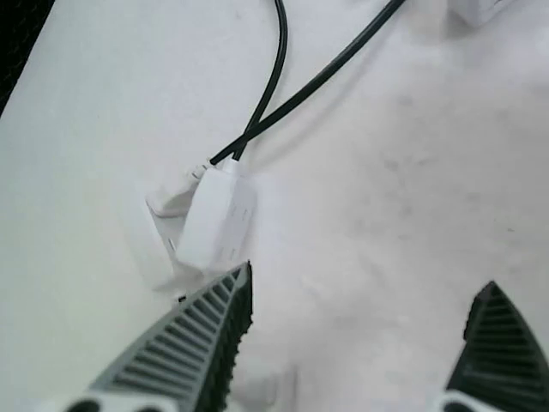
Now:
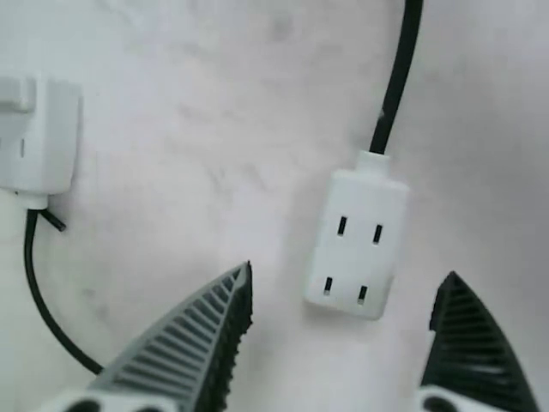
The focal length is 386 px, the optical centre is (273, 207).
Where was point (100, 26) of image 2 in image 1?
[310, 295]
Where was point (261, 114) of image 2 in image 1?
hidden
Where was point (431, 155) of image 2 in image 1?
out of view
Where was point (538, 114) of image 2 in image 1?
out of view
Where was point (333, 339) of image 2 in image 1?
out of view
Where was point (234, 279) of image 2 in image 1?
on the gripper
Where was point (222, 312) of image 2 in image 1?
on the gripper
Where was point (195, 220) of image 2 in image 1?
out of view
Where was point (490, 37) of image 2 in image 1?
out of view
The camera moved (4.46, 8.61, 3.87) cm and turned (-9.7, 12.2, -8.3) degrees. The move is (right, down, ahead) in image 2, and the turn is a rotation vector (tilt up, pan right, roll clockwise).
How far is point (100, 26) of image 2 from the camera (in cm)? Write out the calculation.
In image 1: (310, 295)
Lens distortion: small
Corrected for the turn = (310, 295) rotated by (9.7, -12.2, 8.3) degrees = (219, 227)
Parallax in y = 227 - 26 = 201 px
Pixels from centre = 227 - 207 = 20 px
Depth = (focal length · move down - pixels from centre · move ahead) / parallax = (386 · 8.61 - 20 · 3.87) / 201 = (3323.46 - 77.4) / 201 = 3246.06 / 201 = 16.1 cm
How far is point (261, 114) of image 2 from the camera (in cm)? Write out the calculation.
In image 1: hidden, so can't triangulate
Estimated depth ≈ 15.3 cm
